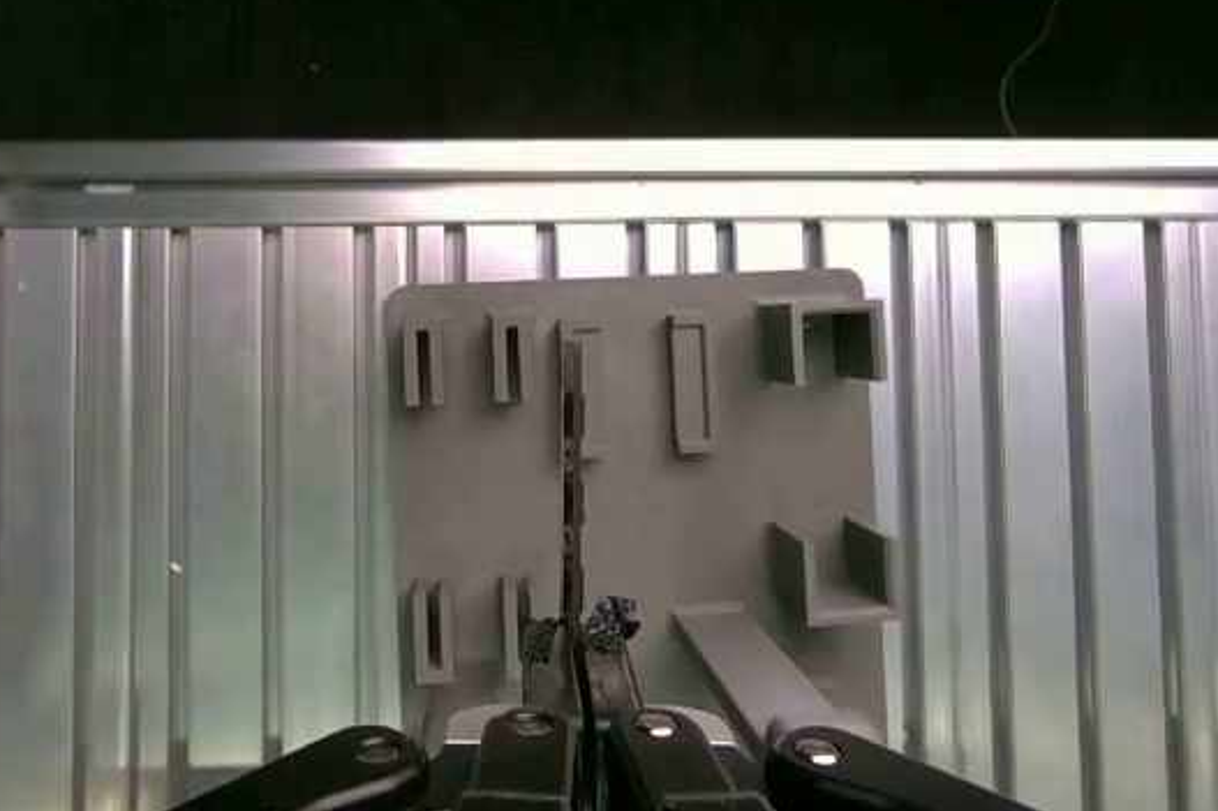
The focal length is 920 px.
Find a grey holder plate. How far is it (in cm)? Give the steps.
Location: (726, 380)
Edges: (395, 522), (871, 503)
Size in pixels = sqrt((871 - 395)^2 + (522 - 503)^2) = 476 px
Physical size: about 20.3 cm
Depth = focal length * physical size / size in pixels = 920 * 20.3 / 476 = 39.2 cm
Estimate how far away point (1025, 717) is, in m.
0.399
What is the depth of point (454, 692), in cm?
38.2
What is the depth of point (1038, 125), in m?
1.210
